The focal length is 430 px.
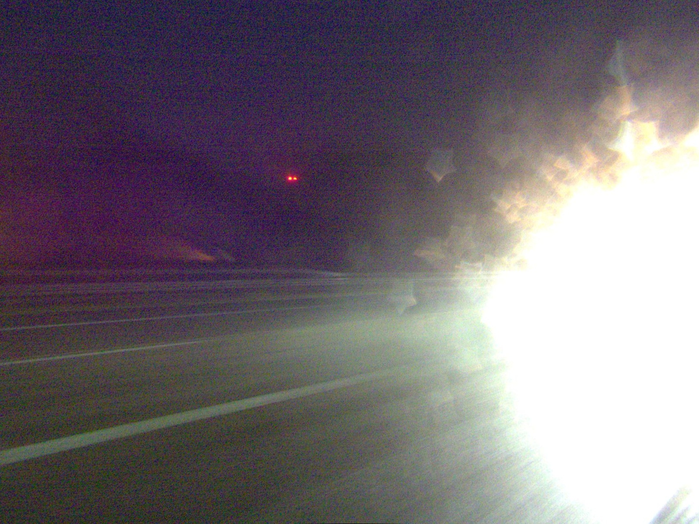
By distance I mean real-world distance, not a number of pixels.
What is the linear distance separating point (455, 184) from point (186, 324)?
1068 inches

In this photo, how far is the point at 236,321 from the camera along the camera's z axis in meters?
10.4

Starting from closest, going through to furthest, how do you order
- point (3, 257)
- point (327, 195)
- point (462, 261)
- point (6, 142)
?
point (3, 257) → point (6, 142) → point (327, 195) → point (462, 261)

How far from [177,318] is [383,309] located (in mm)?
5868

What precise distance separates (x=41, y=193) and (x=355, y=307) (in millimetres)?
13826

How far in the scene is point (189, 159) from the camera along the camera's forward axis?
2342cm

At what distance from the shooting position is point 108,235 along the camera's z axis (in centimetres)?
2220

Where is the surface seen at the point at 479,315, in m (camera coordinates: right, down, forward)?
(3.63, 1.44, 12.12)

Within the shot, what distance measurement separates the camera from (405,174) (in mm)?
32687

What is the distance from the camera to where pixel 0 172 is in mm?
18019

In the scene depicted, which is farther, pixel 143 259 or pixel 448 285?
pixel 448 285

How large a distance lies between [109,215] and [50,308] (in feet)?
36.2

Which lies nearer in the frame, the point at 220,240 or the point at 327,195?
the point at 220,240

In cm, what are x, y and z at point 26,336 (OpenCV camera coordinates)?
(-609, 135, 825)

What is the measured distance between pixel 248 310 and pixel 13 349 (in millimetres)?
6224

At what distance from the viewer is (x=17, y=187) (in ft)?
55.8

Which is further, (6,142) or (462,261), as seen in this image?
(462,261)

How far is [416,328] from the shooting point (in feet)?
31.7

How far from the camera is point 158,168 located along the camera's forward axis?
62.4ft

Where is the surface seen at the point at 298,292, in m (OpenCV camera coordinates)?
(-2.13, 1.23, 18.23)

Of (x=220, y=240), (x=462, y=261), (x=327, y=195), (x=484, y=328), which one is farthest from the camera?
(x=462, y=261)

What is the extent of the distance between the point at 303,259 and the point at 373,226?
953 centimetres

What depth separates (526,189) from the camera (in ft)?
138
